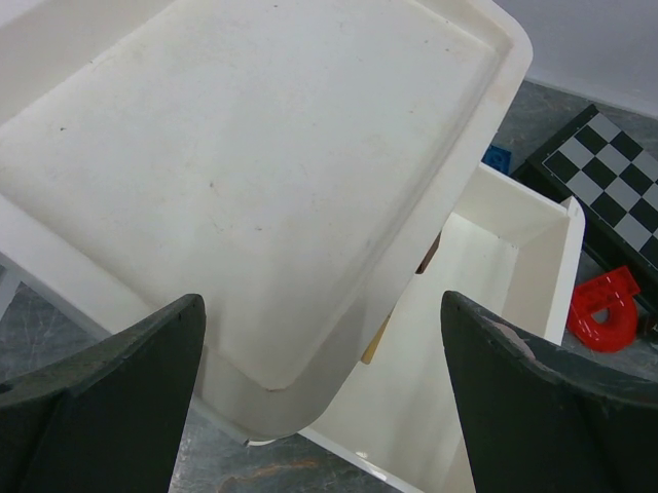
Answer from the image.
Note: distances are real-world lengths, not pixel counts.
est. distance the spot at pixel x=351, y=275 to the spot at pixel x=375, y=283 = 1.5 cm
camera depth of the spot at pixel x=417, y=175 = 21.8 cm
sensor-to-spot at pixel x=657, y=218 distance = 51.4 cm
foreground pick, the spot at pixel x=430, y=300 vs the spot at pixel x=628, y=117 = the spot at pixel x=430, y=300
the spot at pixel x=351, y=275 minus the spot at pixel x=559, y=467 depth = 11.6 cm
